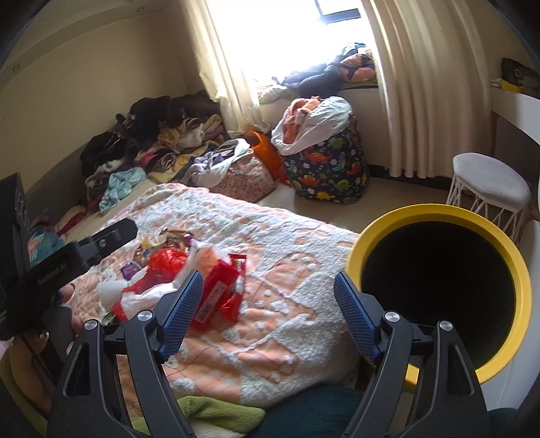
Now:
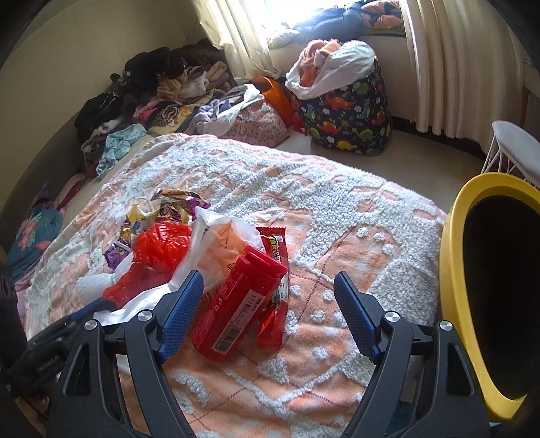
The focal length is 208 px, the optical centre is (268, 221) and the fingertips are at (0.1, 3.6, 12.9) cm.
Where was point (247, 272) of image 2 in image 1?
[218, 272]
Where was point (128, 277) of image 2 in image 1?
[142, 281]
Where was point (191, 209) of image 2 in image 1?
[187, 242]
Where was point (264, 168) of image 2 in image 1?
[238, 218]
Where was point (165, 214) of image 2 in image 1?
[170, 244]
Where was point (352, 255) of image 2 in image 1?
[286, 270]
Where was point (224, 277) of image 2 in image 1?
[206, 276]
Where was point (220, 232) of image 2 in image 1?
[205, 252]
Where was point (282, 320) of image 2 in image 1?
[238, 306]
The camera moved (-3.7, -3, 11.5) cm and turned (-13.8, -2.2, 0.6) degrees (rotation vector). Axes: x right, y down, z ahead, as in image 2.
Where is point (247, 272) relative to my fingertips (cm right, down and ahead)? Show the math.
In image 1: (218, 272)
Lens distortion: small
Corrected for the turn = (218, 272) rotated by (13.8, 2.2, -0.6) degrees = (228, 221)
Disparity in y = 221 - 272 = -51 px
Pixels from centre = 221 - 221 = 0 px
Depth = (focal length * move down - pixels from centre * move ahead) / disparity = (208 * (-3) - 0 * 11.5) / (-51) = (-624 - 0) / (-51) = -624 / (-51) = 12.2 cm
Right of the camera = (x - centre x) * depth / focal length = (247 - 268) * 12.2 / 208 = -1.2 cm
Down from the camera = (y - centre y) * depth / focal length = (272 - 221) * 12.2 / 208 = 3.0 cm
From the fingertips = (right, down, depth) - fingertips = (-1.2, 3.0, 12.2) - (0.1, 3.6, 12.9) = (-1.3, -0.6, -0.7) cm
Between the fingers? yes
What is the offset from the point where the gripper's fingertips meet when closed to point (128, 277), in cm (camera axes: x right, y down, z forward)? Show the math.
In image 1: (142, 281)
Lens distortion: too large to triangulate
Depth ≈ 17.2 cm
Right of the camera ≈ -14.4 cm
Down from the camera ≈ 5.8 cm
From the fingertips = (right, down, depth) - fingertips = (-14.4, 5.8, 17.2) - (0.1, 3.6, 12.9) = (-14.5, 2.2, 4.3) cm
Between the fingers? no
